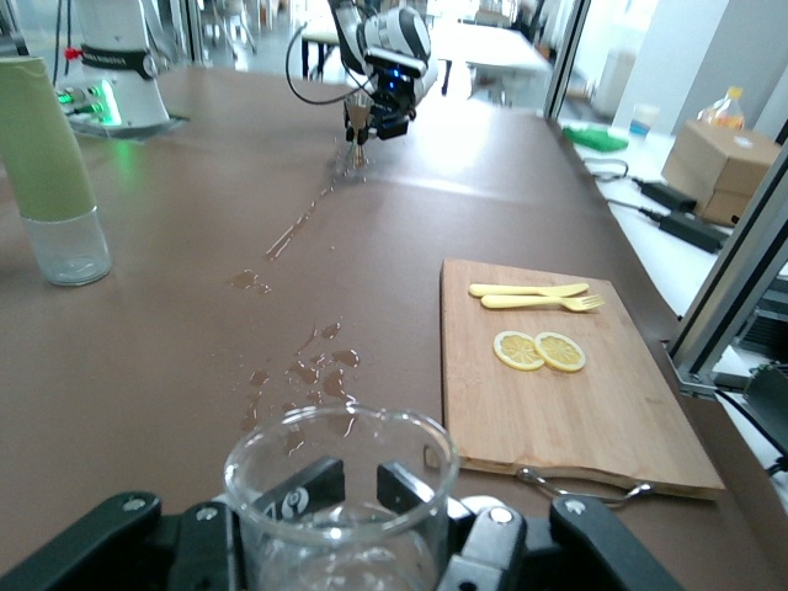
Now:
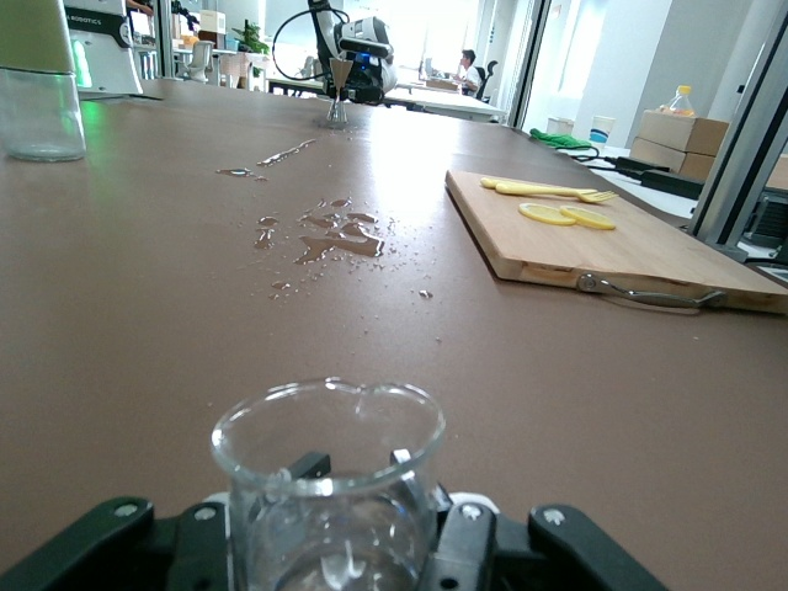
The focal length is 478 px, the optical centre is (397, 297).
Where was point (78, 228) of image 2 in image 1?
[101, 411]
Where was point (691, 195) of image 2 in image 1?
[708, 248]
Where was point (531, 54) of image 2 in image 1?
[573, 34]
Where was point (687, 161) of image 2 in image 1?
[714, 199]
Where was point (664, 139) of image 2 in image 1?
[696, 168]
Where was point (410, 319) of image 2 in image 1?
hidden
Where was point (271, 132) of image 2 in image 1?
[287, 177]
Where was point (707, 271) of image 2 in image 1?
[647, 449]
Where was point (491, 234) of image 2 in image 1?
[452, 404]
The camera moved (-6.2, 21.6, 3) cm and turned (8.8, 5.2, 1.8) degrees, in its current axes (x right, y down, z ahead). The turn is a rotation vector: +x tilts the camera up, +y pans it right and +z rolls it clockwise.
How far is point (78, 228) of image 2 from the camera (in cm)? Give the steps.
In image 1: (101, 411)
Lens distortion: small
With the camera's turn undone = (101, 411) rotated by (-8.8, -5.2, -1.8) degrees = (24, 514)
Disparity in y = 514 - 228 = 286 px
Pixels from centre = 514 - 297 = 217 px
Depth = (focal length × move down - pixels from centre × move ahead) / disparity = (478 × 21.6 - 217 × 3) / 286 = (10324.8 - 651) / 286 = 9673.8 / 286 = 33.8 cm
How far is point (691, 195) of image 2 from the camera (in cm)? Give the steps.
In image 1: (708, 248)
Lens distortion: small
With the camera's turn undone = (708, 248) rotated by (-8.8, -5.2, -1.8) degrees = (648, 314)
Disparity in y = 314 - 195 = 119 px
Pixels from centre = 314 - 297 = 17 px
Depth = (focal length × move down - pixels from centre × move ahead) / disparity = (478 × 21.6 - 17 × 3) / 119 = (10324.8 - 51) / 119 = 10273.8 / 119 = 86.3 cm
